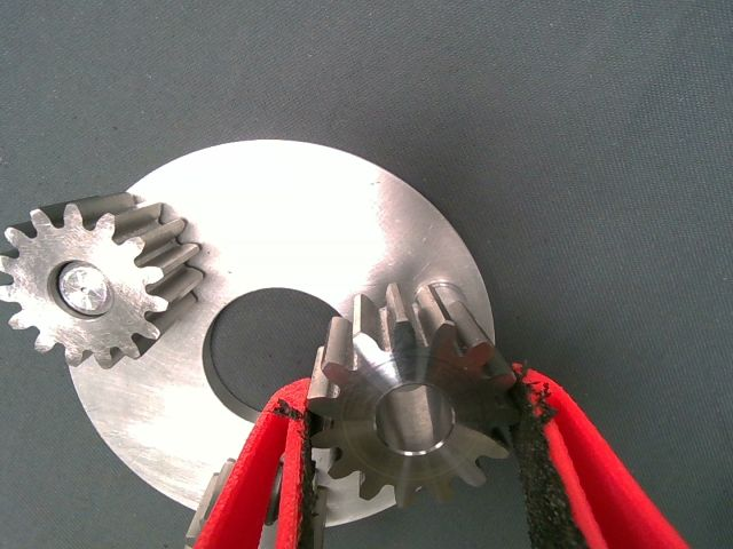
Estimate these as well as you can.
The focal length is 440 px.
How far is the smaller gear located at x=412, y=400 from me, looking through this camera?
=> About 0.09 meters from the camera.
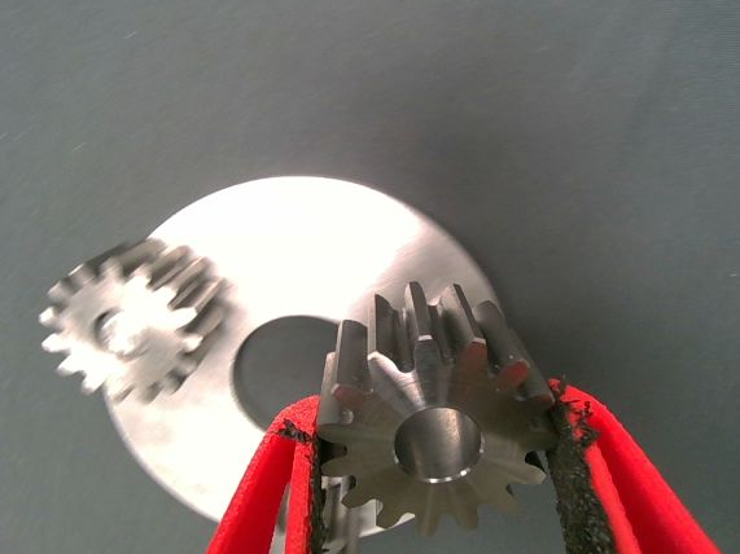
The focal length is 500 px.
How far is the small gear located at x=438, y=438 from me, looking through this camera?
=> About 0.09 meters from the camera.
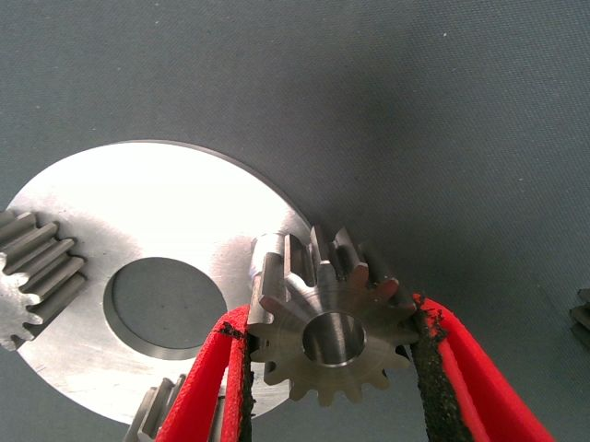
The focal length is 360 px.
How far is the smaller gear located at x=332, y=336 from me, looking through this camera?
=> About 0.09 meters from the camera.
